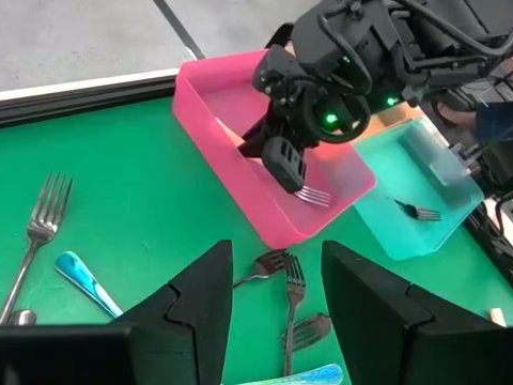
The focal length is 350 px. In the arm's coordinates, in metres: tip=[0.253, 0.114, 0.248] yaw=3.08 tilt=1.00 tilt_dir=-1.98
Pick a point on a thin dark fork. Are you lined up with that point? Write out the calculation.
Thin dark fork: pixel (53, 196)
Where the gripper would land, going straight down: (122, 356)
Error right in the image ≈ -0.090 m
Error up in the image ≈ 0.134 m
Image right, in the arm's axes = (cos(yaw), sin(yaw)) = (cos(3.08), sin(3.08)) = (-0.998, 0.062)
Image up, in the arm's axes = (-sin(yaw), cos(yaw)) = (-0.062, -0.998)
Move = error right × image right + error up × image up = -0.090 × (-0.998, 0.062) + 0.134 × (-0.062, -0.998) = (0.082, -0.139) m
Target = tip + move = (0.253, 0.114) + (0.082, -0.139) = (0.335, -0.025) m
Distance to move = √(0.082² + (-0.139)²) = 0.161 m
Lined up (within 0.02 m)? 0.161 ≥ 0.02, so no
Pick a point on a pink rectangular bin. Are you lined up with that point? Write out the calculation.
Pink rectangular bin: pixel (217, 97)
Where the gripper would land, going straight down: (122, 356)
Error right in the image ≈ 0.067 m
Error up in the image ≈ 0.346 m
Image right, in the arm's axes = (cos(yaw), sin(yaw)) = (cos(3.08), sin(3.08)) = (-0.998, 0.062)
Image up, in the arm's axes = (-sin(yaw), cos(yaw)) = (-0.062, -0.998)
Move = error right × image right + error up × image up = 0.067 × (-0.998, 0.062) + 0.346 × (-0.062, -0.998) = (-0.088, -0.341) m
Target = tip + move = (0.253, 0.114) + (-0.088, -0.341) = (0.165, -0.227) m
Distance to move = √((-0.088)² + (-0.341)²) = 0.352 m
Lined up (within 0.02 m)? 0.352 ≥ 0.02, so no
